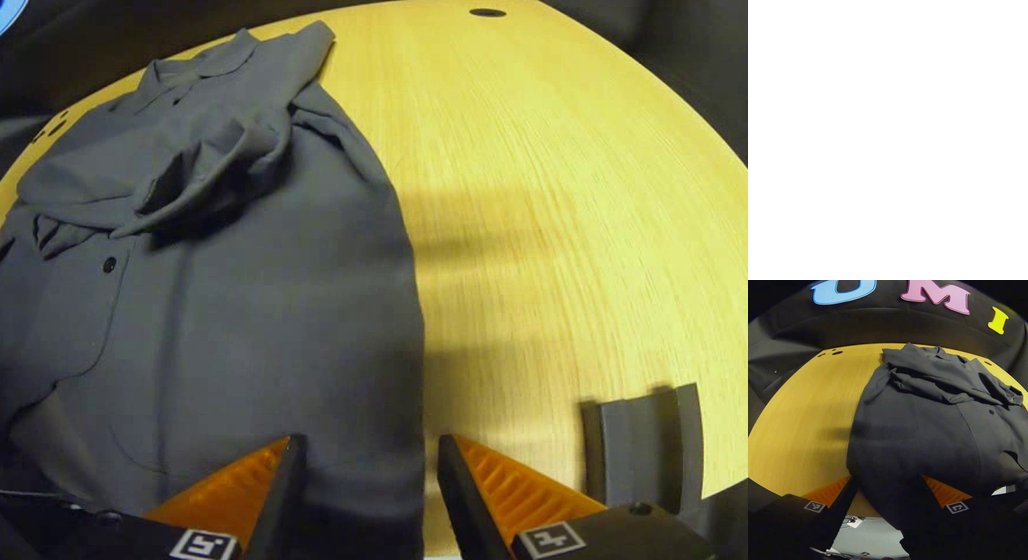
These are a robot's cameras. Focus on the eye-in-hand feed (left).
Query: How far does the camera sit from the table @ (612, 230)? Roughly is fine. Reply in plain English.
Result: 0.18 m from the camera.
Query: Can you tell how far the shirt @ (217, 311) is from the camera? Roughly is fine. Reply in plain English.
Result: I'd say 0.19 m.
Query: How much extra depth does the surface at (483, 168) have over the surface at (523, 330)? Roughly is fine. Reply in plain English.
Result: by 0.06 m
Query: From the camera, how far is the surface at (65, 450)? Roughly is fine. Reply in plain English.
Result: Close to 0.15 m.
